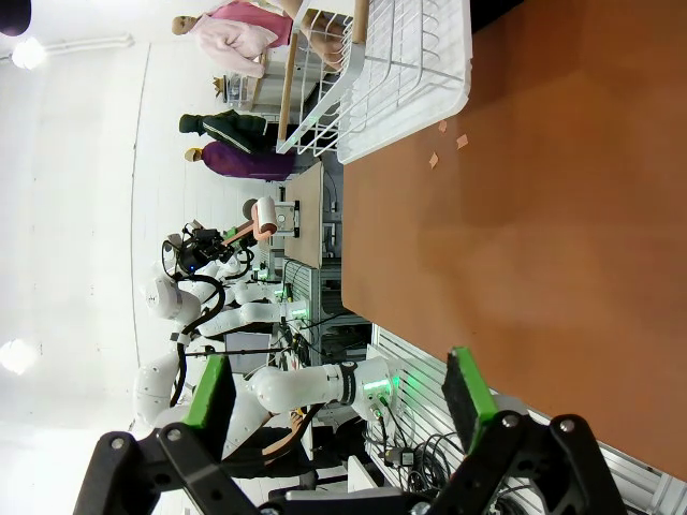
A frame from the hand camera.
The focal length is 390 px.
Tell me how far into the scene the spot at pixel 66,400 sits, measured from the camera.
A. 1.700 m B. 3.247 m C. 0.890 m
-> B.
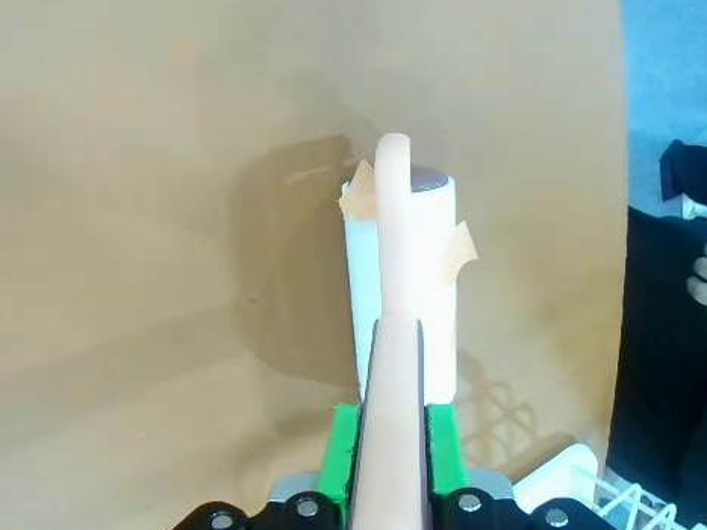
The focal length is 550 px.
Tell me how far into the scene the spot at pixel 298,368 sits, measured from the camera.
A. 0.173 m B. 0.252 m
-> B.
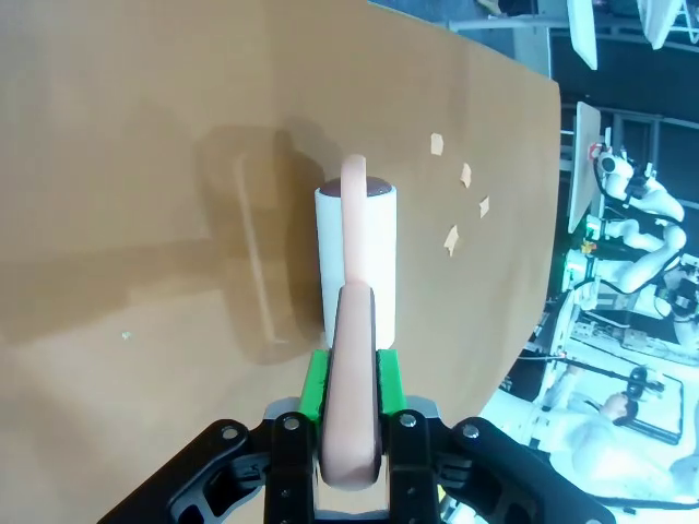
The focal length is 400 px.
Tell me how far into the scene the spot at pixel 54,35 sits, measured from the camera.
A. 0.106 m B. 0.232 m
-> A.
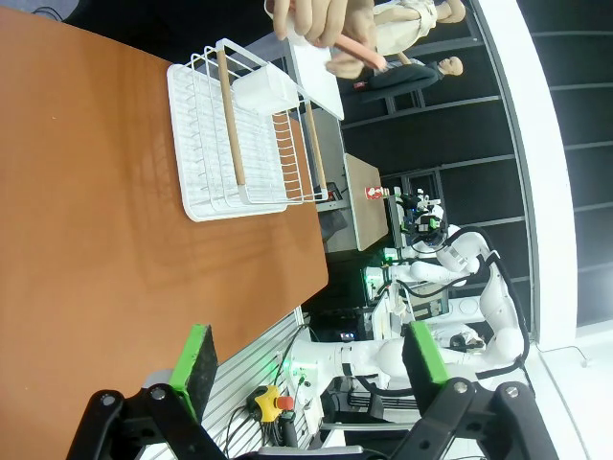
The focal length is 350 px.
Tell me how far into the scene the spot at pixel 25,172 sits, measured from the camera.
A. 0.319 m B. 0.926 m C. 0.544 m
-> A.
